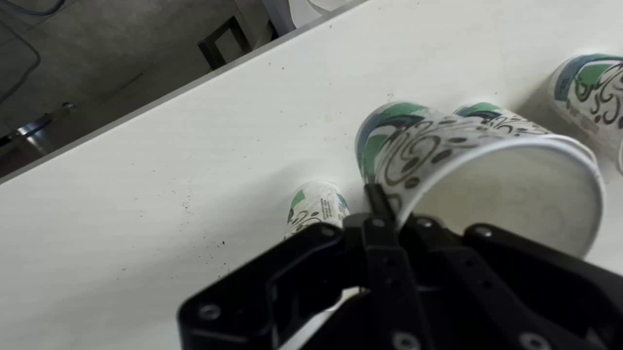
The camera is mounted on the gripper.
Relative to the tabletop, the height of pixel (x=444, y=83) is 0.0 cm.
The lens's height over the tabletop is 32.9 cm.
